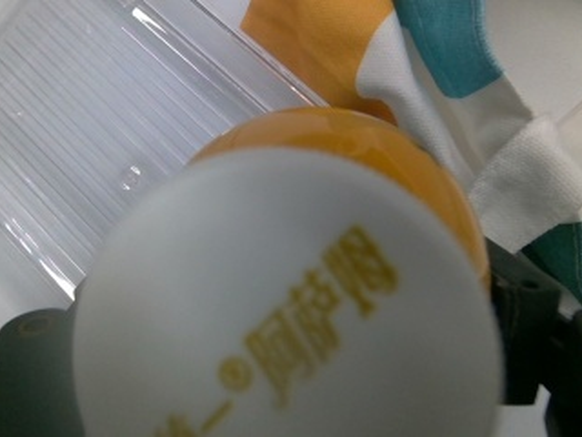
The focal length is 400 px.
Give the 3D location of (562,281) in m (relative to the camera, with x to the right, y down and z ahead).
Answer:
(0.080, 0.019, 0.123)

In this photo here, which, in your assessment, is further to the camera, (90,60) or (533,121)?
(90,60)

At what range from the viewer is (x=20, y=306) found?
0.703ft

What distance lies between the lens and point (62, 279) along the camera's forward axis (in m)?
0.21

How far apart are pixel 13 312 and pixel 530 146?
257mm

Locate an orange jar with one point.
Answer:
(302, 301)

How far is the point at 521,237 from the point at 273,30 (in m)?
0.11

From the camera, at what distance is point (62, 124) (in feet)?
0.70

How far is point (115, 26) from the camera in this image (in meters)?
0.21

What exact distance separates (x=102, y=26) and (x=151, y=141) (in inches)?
2.82

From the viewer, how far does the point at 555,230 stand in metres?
0.12

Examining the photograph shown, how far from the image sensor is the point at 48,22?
21.5 centimetres

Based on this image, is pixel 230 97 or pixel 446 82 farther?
pixel 230 97

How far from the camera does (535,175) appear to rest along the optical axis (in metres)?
0.11

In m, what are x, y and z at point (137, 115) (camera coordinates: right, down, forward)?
(-0.083, -0.056, 0.207)

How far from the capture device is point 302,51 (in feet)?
0.46

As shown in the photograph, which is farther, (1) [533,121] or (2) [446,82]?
(2) [446,82]

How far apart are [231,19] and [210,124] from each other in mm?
55
